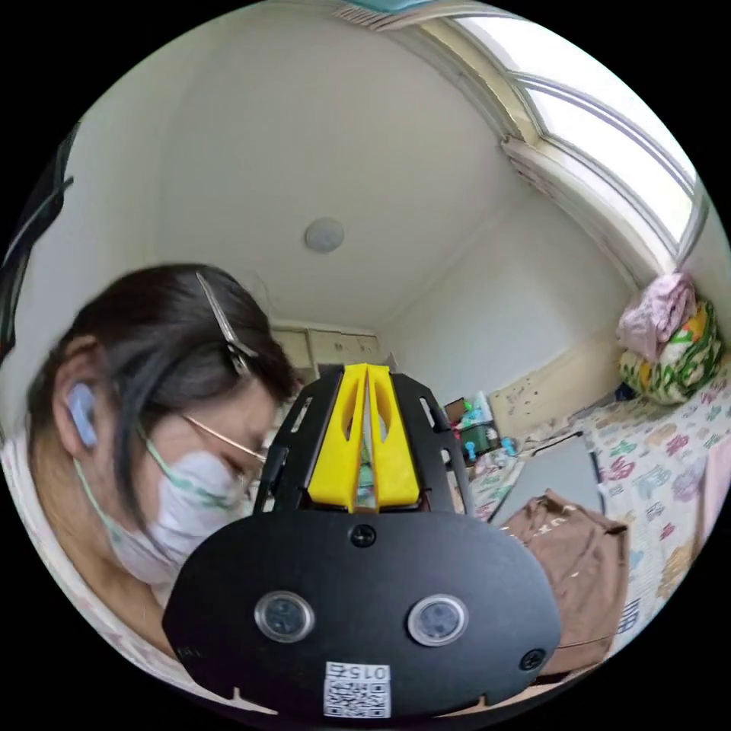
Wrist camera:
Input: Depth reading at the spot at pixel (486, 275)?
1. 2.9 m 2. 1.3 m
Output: 1
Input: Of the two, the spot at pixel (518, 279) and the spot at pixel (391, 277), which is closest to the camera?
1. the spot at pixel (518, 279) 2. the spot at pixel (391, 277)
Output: 1
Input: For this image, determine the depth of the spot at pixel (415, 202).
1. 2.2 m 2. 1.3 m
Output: 1
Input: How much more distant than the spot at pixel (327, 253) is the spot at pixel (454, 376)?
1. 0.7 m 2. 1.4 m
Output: 1
